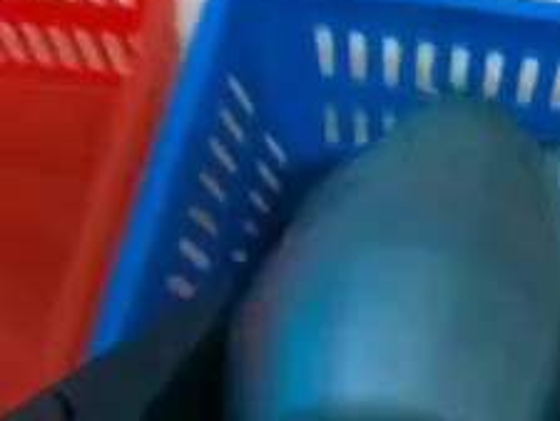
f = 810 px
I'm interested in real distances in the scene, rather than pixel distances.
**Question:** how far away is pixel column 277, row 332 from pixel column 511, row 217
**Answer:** They're about 2.8 centimetres apart.

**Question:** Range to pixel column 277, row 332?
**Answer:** I'd estimate 7.7 centimetres.

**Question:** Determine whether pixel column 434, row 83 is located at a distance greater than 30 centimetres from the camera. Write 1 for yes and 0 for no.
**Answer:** 0

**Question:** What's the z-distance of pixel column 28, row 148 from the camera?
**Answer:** Approximately 21.7 centimetres.

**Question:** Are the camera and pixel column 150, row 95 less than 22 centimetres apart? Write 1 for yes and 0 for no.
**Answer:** 1

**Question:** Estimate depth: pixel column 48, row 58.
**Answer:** The camera is 21.3 centimetres from pixel column 48, row 58.

